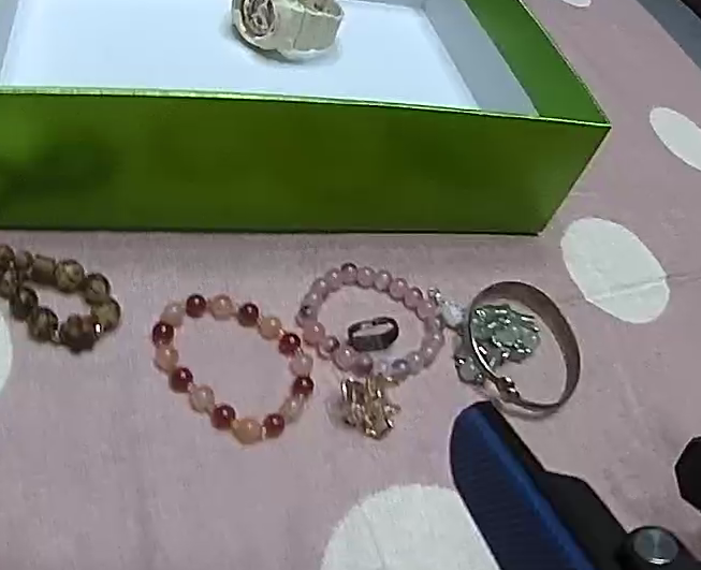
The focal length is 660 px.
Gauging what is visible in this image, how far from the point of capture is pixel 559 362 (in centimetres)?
28.8

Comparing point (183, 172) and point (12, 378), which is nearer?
point (12, 378)

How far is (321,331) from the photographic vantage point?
0.253 m

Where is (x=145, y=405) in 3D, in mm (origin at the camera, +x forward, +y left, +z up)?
(220, 70, -43)

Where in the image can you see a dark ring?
(371, 332)

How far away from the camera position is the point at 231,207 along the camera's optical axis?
260mm

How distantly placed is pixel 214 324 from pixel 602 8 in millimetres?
502

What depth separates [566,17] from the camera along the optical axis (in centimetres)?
50.8

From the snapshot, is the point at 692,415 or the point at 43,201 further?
the point at 692,415

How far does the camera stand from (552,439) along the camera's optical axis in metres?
0.263

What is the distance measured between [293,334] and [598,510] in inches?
6.72

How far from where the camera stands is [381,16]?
41.2 cm

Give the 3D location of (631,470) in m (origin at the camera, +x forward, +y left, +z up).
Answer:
(0.266, -0.128, -0.082)

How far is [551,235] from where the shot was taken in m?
0.335

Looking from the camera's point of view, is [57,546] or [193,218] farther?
[193,218]

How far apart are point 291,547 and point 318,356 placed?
2.97 inches

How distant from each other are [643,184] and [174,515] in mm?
339

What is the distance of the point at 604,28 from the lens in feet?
1.715
